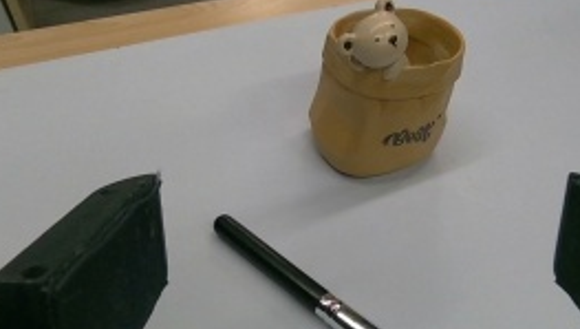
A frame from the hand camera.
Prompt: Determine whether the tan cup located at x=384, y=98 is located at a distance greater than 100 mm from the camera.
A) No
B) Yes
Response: B

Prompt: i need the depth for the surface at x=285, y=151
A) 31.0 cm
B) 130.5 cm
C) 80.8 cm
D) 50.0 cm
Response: A

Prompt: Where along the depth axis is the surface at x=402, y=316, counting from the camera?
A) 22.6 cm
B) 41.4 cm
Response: A

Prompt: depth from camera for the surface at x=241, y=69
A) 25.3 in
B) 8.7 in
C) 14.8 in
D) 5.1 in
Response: C

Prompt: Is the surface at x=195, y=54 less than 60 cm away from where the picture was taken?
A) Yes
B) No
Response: A

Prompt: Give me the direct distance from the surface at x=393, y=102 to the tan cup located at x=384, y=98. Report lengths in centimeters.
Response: 0.6 cm.

